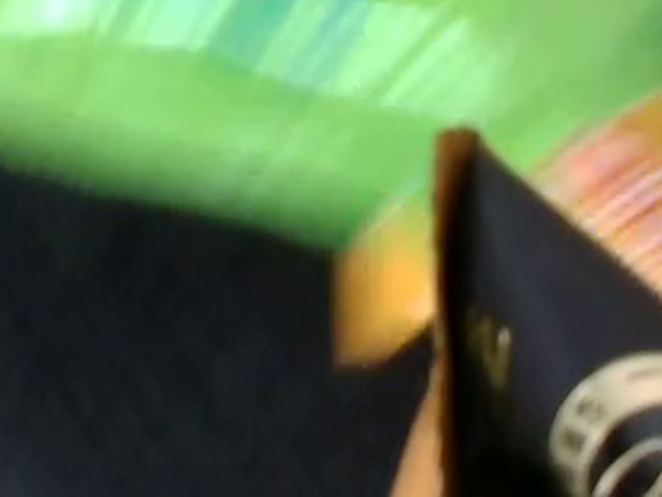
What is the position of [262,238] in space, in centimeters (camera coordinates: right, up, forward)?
(-1.5, 0.2, 31.4)

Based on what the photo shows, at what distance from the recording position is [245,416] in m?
0.315

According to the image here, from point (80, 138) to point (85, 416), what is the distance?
6.1 centimetres

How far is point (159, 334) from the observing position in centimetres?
31.3

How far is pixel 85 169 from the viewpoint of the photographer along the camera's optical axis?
31.0 cm

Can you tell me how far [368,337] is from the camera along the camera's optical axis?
316 mm

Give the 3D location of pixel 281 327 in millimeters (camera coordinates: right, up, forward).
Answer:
(-11, -17, 315)

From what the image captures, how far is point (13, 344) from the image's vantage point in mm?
310

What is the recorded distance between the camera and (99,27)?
309 millimetres

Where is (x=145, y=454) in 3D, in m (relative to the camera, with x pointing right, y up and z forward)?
(-0.040, -0.045, 0.314)

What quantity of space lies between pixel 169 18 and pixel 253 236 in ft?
0.167

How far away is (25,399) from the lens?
311 mm

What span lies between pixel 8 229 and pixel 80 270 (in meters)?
0.018

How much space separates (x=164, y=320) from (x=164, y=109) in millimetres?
46

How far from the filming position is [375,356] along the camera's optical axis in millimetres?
316

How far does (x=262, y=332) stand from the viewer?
315mm
